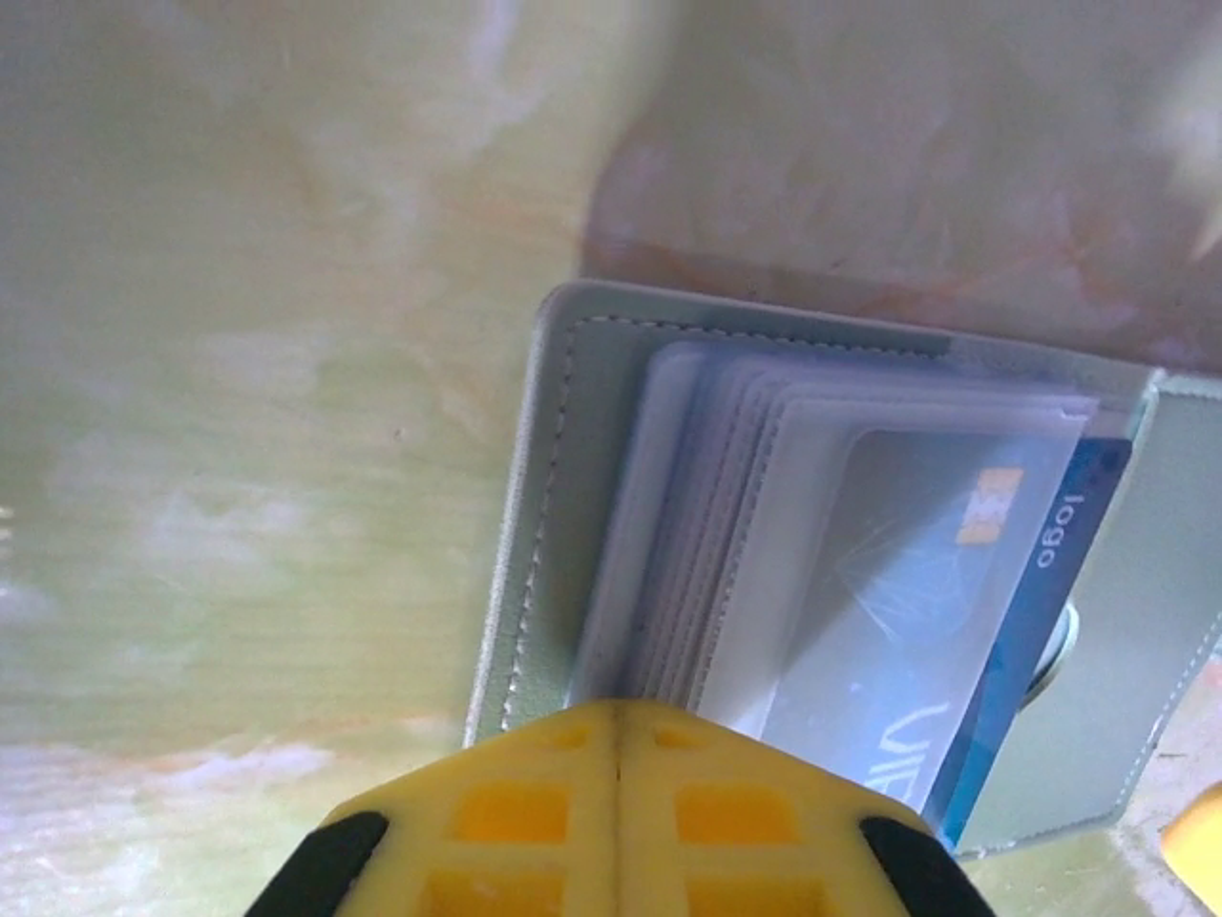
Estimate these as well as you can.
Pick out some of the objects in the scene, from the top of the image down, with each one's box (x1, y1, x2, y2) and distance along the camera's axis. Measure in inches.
gray card wallet: [466, 281, 1222, 856], 5.4 in
blue plastic card: [922, 439, 1132, 846], 4.2 in

